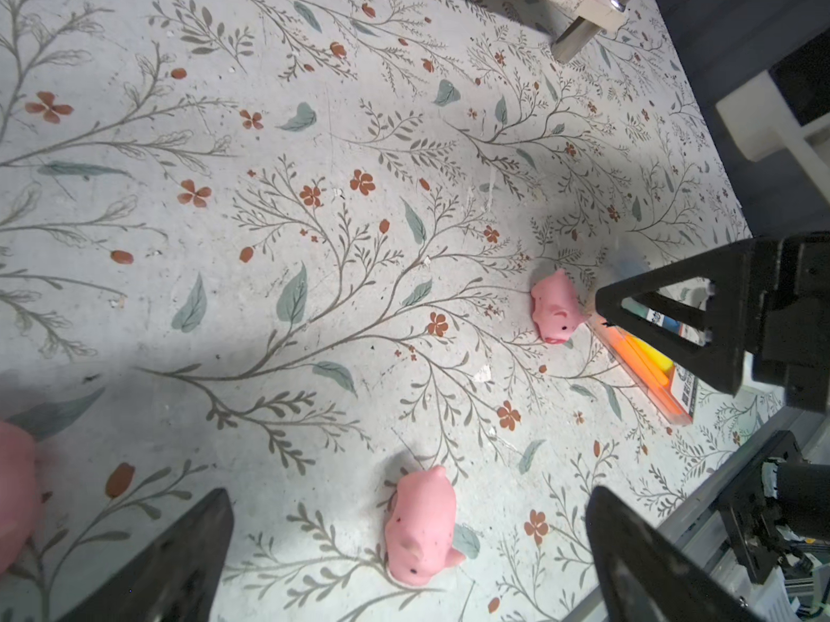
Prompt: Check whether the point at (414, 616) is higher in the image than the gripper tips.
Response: No.

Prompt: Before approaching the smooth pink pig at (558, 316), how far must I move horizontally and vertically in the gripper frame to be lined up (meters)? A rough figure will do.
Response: Move 0.11 m right and 0.03 m down.

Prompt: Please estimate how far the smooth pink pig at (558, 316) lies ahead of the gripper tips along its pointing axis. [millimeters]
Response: 157 mm forward.

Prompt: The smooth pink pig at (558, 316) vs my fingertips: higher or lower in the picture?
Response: In the picture, the smooth pink pig at (558, 316) appears higher than the fingertips.

